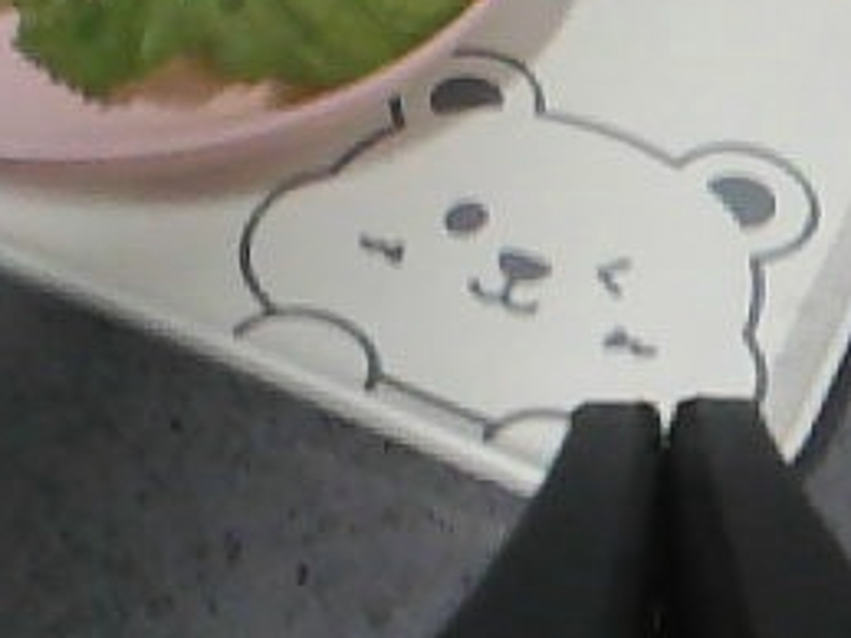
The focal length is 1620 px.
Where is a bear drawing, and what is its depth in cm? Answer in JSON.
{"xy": [497, 261], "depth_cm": 34.8}
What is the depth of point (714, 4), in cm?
41.6
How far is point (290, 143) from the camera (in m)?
0.355
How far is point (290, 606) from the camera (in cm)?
28.8
